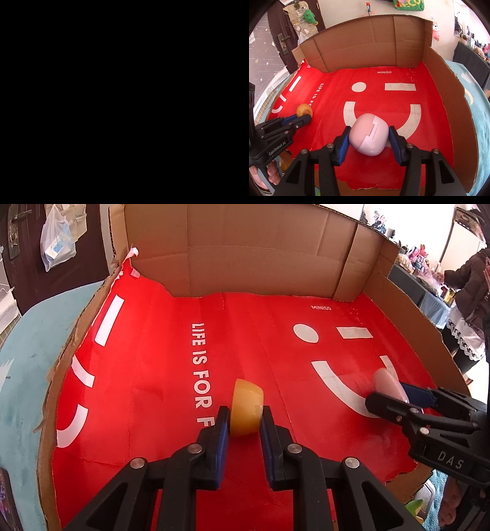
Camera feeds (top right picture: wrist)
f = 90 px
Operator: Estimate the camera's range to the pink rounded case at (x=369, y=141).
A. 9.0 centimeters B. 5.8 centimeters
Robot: A.
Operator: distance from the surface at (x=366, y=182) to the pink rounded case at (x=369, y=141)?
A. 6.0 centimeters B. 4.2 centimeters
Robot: A.
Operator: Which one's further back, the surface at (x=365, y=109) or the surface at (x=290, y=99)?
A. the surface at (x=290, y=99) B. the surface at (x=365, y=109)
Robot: A.
